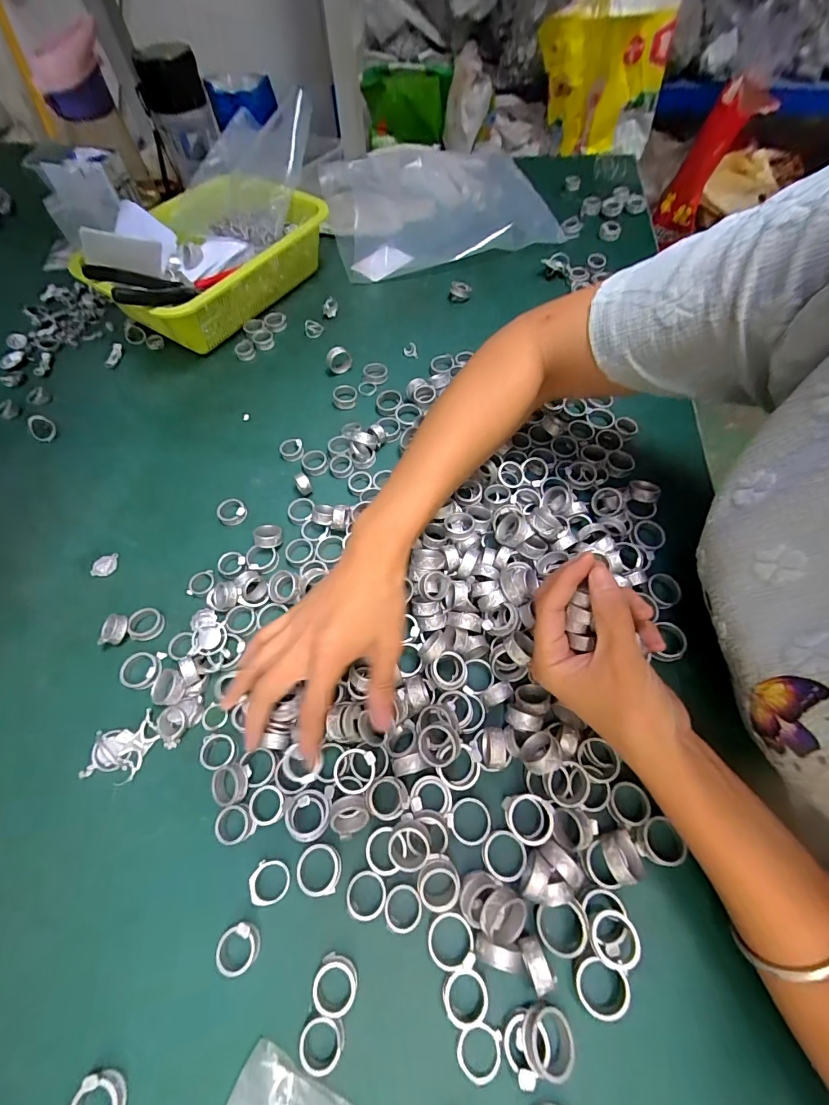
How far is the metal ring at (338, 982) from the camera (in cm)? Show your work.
Edges: (335, 953), (335, 1019)
Actual size ≈ 3.7 cm
Apparent size = 1019 - 953 = 66 px
Focal length ≈ 440 px
Depth = focal length · actual size / apparent size = 440 · 3.7 / 66 = 24.7 cm
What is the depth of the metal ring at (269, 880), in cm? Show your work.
Edges: (268, 859), (268, 907)
Actual size ≈ 2.9 cm
Apparent size = 907 - 859 = 48 px
Depth = focal length · actual size / apparent size = 440 · 2.9 / 48 = 26.6 cm
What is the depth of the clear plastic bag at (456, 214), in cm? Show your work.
Edges: (330, 228), (532, 185)
Actual size ≈ 28.9 cm
Apparent size = √((532 - 330)² + (228 - 185)²) = 207 px
Depth = focal length · actual size / apparent size = 440 · 28.9 / 207 = 61.4 cm
